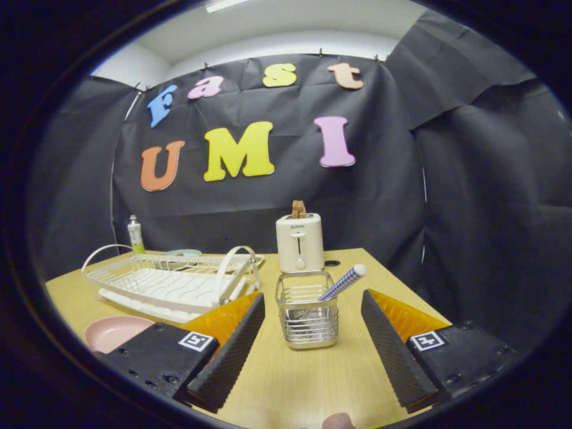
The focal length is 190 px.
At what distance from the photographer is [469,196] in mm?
435

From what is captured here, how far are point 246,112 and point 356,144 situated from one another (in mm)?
577

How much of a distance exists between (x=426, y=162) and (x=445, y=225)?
35.0 cm

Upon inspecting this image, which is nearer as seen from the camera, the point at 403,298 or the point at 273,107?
the point at 403,298

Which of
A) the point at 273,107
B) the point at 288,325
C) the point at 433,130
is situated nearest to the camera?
the point at 288,325

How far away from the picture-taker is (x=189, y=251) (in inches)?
28.90

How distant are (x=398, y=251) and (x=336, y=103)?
90.0cm

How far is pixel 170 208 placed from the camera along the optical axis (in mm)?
864

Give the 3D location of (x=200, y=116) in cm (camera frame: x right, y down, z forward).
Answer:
(-49.3, -60.7, 83.9)

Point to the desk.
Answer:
(297,382)

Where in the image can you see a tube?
[134,234]

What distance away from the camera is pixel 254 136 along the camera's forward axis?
0.832m

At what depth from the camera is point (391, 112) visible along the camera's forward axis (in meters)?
0.753

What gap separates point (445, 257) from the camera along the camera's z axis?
574mm

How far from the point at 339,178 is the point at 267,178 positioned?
1.032ft

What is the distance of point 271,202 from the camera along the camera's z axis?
825mm

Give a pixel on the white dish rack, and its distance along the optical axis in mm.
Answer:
(170, 282), 384 mm

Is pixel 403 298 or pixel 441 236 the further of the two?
pixel 441 236

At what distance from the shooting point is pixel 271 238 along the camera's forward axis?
2.700 feet

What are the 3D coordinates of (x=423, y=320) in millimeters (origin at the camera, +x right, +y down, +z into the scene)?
(78, 73, 74)
